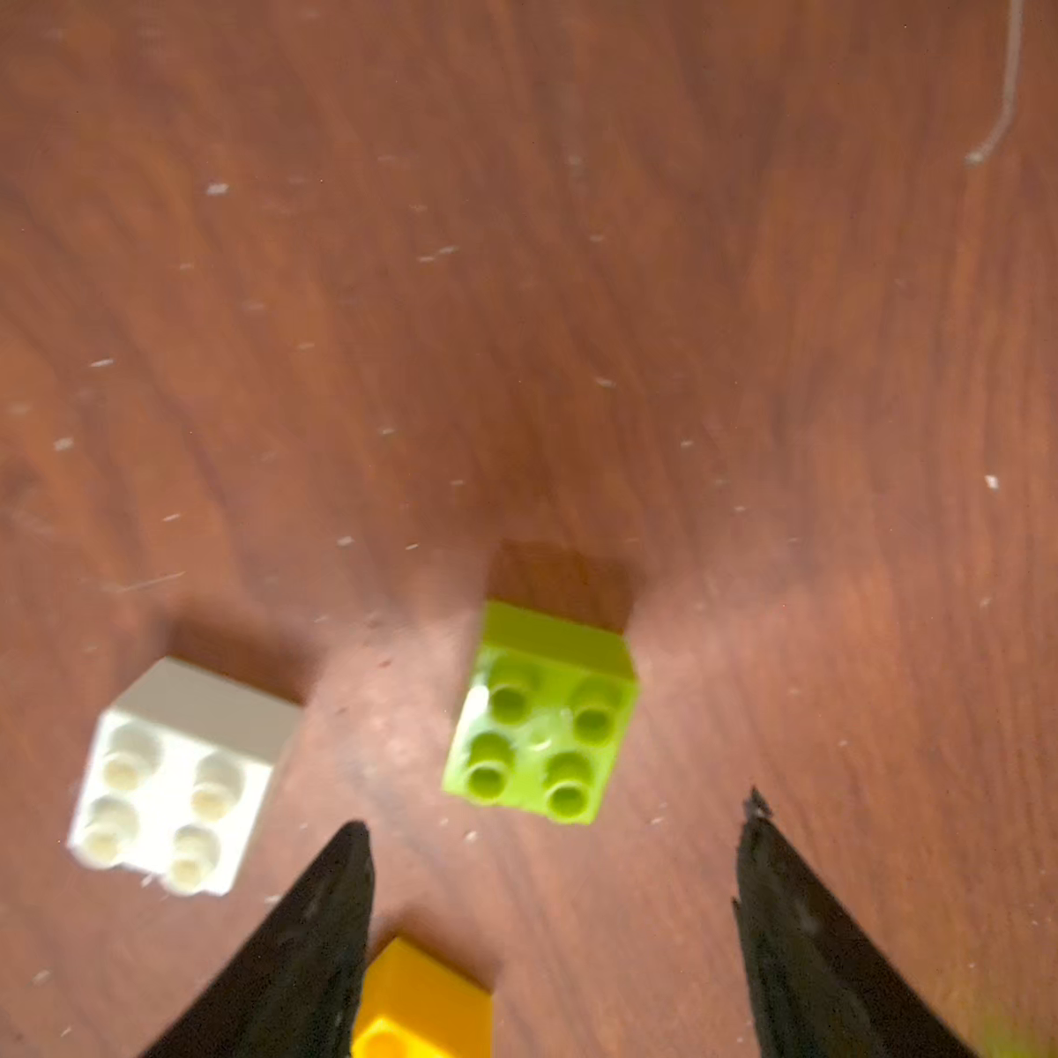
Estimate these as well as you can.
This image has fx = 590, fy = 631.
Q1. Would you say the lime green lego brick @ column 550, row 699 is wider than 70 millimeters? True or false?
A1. False

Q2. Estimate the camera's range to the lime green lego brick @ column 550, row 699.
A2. About 4.3 inches from the camera.

